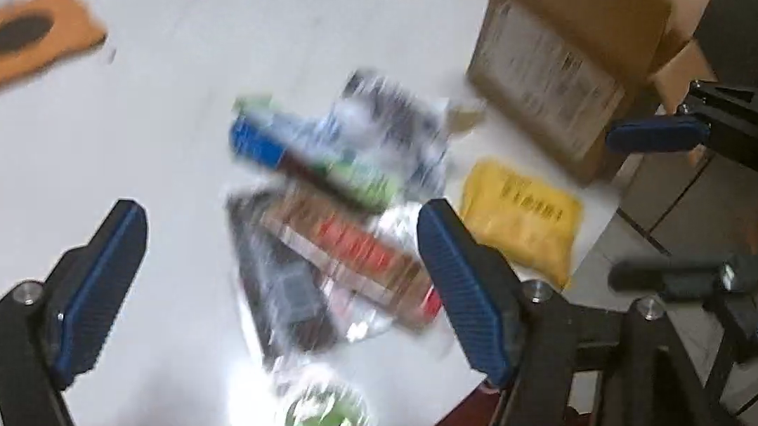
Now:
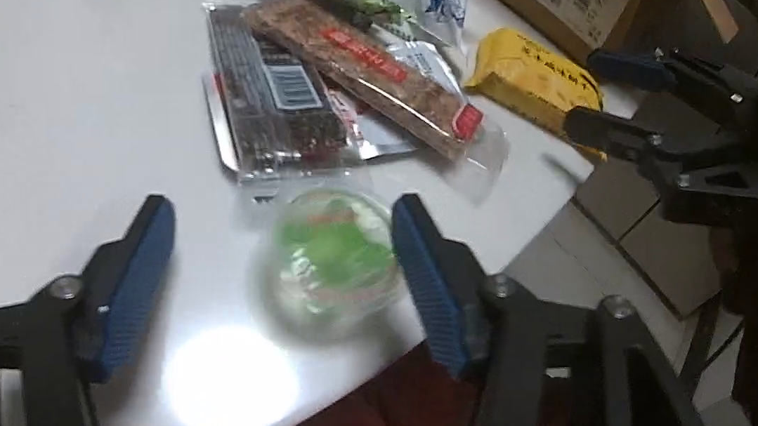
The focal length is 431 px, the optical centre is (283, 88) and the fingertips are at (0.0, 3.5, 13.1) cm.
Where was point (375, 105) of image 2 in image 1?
[363, 291]
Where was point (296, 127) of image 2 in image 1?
[300, 329]
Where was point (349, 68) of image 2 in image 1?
[342, 264]
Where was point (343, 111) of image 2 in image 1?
[336, 304]
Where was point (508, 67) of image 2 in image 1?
[486, 218]
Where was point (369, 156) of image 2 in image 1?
[355, 339]
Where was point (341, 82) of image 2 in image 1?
[335, 276]
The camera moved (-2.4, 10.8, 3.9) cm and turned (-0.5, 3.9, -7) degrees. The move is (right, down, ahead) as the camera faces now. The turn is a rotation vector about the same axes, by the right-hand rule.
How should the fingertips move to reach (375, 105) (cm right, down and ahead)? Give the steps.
Same point in image 1: (363, 291)
Lens distortion: too large to triangulate
Depth by eye ≈ 18.1 cm
Right of the camera = (x − centre x) × depth ÷ focal length = (375 − 283) × 18.1 ÷ 431 = 3.9 cm
Down from the camera = (y − centre y) × depth ÷ focal length = (105 − 88) × 18.1 ÷ 431 = 0.7 cm
From the fingertips = (right, down, depth) − fingertips = (3.9, 0.7, 18.1) − (0.0, 3.5, 13.1) = (3.9, -2.8, 5.0) cm
If I closed now, would that point be between the fingertips? no
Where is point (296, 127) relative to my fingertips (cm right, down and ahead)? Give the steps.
Same point in image 1: (300, 329)
Lens distortion: too large to triangulate
Depth by eye ≈ 15.9 cm
Right of the camera = (x − centre x) × depth ÷ focal length = (296 − 283) × 15.9 ÷ 431 = 0.5 cm
Down from the camera = (y − centre y) × depth ÷ focal length = (127 − 88) × 15.9 ÷ 431 = 1.4 cm
From the fingertips = (right, down, depth) − fingertips = (0.5, 1.4, 15.9) − (0.0, 3.5, 13.1) = (0.5, -2.1, 2.8) cm
If I closed now, would that point be between the fingertips? no
